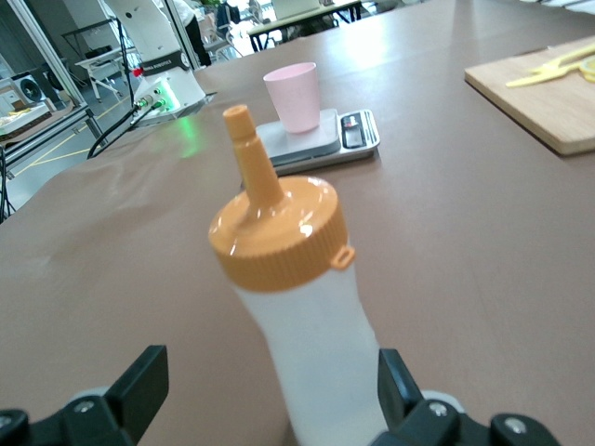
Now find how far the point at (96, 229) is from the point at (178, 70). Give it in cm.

61.4 centimeters

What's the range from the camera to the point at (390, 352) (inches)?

5.5 inches

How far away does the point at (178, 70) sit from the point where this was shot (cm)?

98.0 centimeters

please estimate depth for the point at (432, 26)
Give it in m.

1.065 meters

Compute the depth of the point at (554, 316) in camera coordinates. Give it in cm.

24.2 centimeters

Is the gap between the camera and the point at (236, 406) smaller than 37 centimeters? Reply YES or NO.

YES

